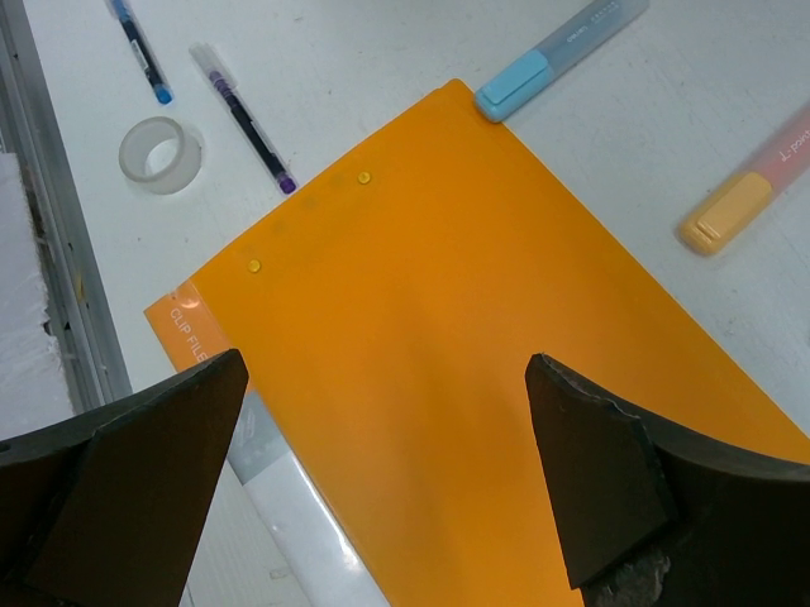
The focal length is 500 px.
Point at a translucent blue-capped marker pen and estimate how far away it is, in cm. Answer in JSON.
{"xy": [603, 18], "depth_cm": 29.8}
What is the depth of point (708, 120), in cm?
27.8
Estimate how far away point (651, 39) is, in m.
0.295
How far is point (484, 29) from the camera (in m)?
0.319
